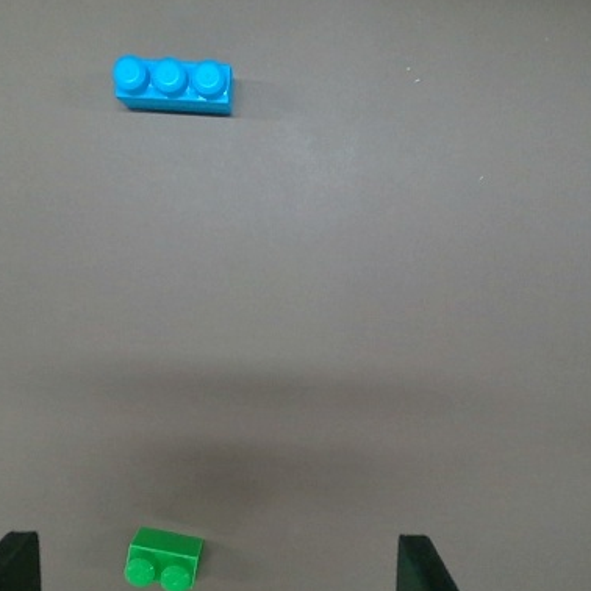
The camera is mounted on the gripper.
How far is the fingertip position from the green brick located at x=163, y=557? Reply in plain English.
The green brick located at x=163, y=557 is located 41.1 cm from the end effector's fingertips.

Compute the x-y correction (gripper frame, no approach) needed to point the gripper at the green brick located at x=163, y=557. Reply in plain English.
To line the gripper up with the green brick located at x=163, y=557 in its own frame, it should move 7.6 cm left and 18.4 cm down.

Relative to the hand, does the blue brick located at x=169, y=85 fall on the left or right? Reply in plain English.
Measured against the claw, the blue brick located at x=169, y=85 lies left.

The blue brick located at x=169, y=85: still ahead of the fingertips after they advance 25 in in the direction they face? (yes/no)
no

